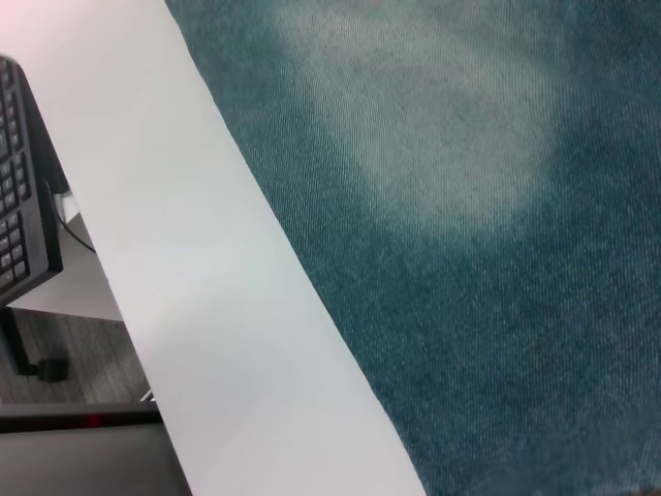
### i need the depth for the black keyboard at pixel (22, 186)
61.7 cm

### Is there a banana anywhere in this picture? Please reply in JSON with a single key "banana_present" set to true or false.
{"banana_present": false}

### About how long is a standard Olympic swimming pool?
50 metres

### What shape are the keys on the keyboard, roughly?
Roughly square

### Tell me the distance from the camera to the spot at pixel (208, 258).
28.1 cm

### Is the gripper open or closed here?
I can't tell, because no gripper fingers are clearly visible in the photo.

